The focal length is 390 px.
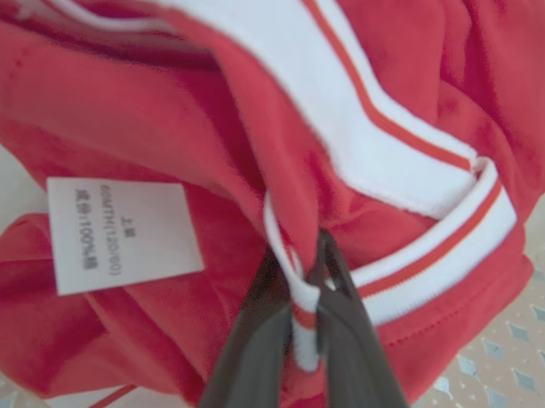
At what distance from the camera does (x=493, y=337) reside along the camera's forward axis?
15.3 cm

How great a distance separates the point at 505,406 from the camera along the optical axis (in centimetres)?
13.3

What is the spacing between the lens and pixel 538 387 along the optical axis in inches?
5.20

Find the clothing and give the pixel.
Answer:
[401,106]

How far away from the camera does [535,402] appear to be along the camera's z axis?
0.423ft

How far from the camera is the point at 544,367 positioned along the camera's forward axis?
13.6 cm

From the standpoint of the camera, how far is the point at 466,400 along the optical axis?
0.14m
